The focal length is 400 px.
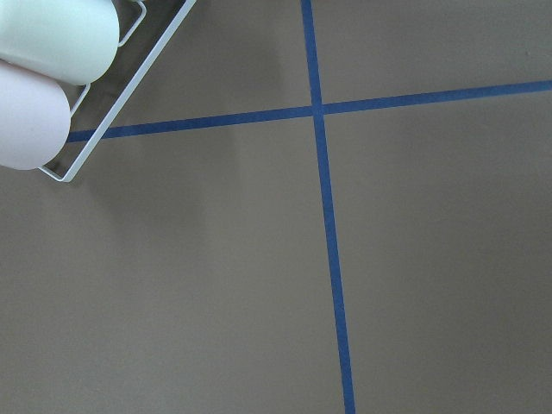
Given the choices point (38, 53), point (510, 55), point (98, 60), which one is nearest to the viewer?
point (38, 53)

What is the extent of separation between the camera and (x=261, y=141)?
0.388m

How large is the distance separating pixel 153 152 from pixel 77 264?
0.132 metres

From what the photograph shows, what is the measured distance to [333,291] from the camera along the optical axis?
0.388m

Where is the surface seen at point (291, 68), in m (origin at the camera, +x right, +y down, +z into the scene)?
(0.014, -0.136, 0.388)

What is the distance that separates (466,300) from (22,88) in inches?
16.13

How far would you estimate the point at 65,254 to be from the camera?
0.389 meters

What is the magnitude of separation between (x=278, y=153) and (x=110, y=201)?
16.8 centimetres

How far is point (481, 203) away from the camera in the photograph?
387 millimetres

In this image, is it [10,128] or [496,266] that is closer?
[10,128]

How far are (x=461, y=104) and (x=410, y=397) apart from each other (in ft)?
0.943

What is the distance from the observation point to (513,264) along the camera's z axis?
1.271ft

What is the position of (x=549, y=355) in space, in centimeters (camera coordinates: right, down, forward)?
(26.6, 14.2, 38.8)

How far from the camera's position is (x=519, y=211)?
1.271 ft

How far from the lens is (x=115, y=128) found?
1.271ft

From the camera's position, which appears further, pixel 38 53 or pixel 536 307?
pixel 536 307

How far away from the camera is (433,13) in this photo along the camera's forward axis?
15.22 inches

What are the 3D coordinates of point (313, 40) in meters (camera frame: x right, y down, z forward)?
(0.036, -0.163, 0.387)

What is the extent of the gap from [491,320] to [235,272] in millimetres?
252

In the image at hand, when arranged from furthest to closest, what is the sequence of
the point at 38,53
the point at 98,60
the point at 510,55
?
the point at 510,55
the point at 98,60
the point at 38,53

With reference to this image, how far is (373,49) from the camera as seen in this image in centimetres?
38.7

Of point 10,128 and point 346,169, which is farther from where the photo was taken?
point 346,169

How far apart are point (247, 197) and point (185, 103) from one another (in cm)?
10.9
